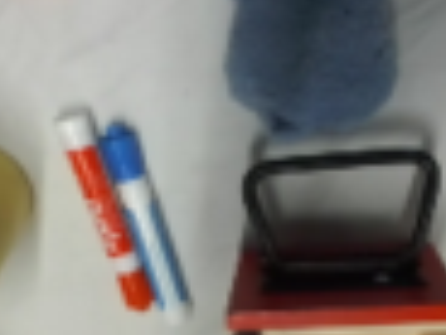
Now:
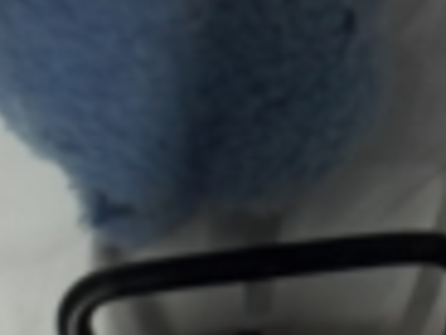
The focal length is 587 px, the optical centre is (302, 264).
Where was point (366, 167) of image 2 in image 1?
[384, 123]
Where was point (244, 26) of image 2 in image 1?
[340, 55]
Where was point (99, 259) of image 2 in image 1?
[249, 168]
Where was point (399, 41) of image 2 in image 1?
[401, 62]
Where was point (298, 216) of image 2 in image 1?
[350, 148]
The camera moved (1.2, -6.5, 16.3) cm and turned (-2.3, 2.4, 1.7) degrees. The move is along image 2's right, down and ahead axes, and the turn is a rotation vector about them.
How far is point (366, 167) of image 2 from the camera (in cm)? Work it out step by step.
In image 1: (384, 123)
Lens distortion: small
With the camera's turn undone = (384, 123) rotated by (2.3, -2.4, -1.7) degrees = (355, 97)
Shift in y = 97 - 167 = -70 px
Pixels from centre = 97 - 264 = -167 px
Depth = (focal length * move down - pixels from centre * move ahead) / shift = (587 * (-6.5) - (-167) * 16.3) / (-70) = (-3815.5 - (-2722.1)) / (-70) = -1093.4 / (-70) = 15.6 cm
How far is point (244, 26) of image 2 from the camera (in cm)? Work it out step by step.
In image 1: (340, 55)
Lens distortion: small
With the camera's turn undone = (340, 55) rotated by (2.3, -2.4, -1.7) degrees = (309, 28)
Shift in x = 309 - 244 = 65 px
Pixels from centre = 309 - 302 = 7 px
Depth = (focal length * move right - pixels from centre * move ahead) / shift = (587 * 1.2 - 7 * 16.3) / 65 = (704.4 - 114.1) / 65 = 590.3 / 65 = 9.1 cm
